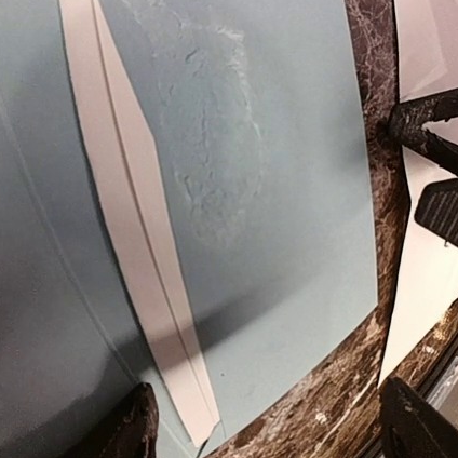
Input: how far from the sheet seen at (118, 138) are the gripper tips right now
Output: about 7.8 centimeters
